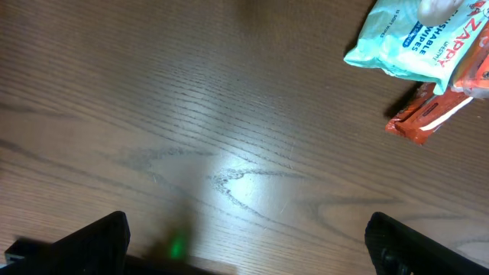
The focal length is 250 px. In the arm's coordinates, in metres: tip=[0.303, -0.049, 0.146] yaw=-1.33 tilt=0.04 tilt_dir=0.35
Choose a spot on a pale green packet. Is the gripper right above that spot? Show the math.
Pale green packet: at (418, 52)
Going straight down, the gripper lands at: (246, 106)
Gap right in the picture: about 0.127 m
Gap up in the picture: about 0.055 m
Picture right, in the arm's axes = (cos(yaw), sin(yaw)) = (cos(-1.33), sin(-1.33)) = (0.238, -0.971)
Picture up, in the arm's axes = (-sin(yaw), cos(yaw)) = (0.971, 0.238)
Move = gap right * picture right + gap up * picture up = 0.127 * (0.238, -0.971) + 0.055 * (0.971, 0.238) = (0.084, -0.110) m
Goal = tip + move = (0.303, -0.049) + (0.084, -0.110) = (0.387, -0.159) m
Distance to move = sqrt(0.084^2 + (-0.110)^2) = 0.138 m
Lined up (within 0.02 m)? 0.138 >= 0.02, so no
